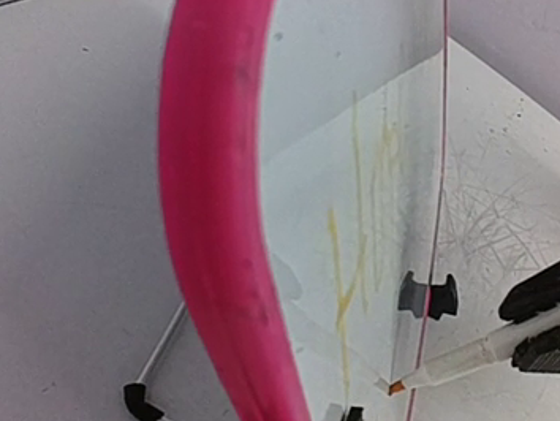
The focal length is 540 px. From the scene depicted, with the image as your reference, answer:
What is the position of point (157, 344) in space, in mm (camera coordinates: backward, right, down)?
(-297, -70, 76)

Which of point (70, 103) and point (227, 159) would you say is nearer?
point (227, 159)

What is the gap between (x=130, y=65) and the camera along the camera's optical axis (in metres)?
0.443

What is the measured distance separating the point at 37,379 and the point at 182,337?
8.8 centimetres

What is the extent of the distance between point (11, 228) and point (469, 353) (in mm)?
275

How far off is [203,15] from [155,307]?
11.32 inches

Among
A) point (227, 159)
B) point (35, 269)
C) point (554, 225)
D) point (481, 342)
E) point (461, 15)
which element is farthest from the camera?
point (461, 15)

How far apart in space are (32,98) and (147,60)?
0.375 ft

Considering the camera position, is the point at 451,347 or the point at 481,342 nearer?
the point at 481,342

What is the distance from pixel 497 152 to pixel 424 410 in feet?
1.095

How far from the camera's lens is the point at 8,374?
0.836 ft

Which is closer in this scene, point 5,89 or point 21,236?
point 21,236

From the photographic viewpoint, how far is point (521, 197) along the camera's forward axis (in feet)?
1.693

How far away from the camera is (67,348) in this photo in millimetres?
277

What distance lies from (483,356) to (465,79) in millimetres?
566

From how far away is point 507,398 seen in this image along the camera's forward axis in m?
0.348

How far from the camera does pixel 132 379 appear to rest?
279 millimetres

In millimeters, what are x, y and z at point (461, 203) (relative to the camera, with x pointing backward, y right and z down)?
(-476, 166, -5)

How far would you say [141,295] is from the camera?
0.314m

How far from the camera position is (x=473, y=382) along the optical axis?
350 millimetres

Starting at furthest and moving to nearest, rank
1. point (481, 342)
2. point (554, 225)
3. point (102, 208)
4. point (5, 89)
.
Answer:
1. point (554, 225)
2. point (5, 89)
3. point (102, 208)
4. point (481, 342)

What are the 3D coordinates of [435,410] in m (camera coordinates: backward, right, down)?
(-0.327, 0.100, 0.133)

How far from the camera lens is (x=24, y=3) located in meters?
0.450
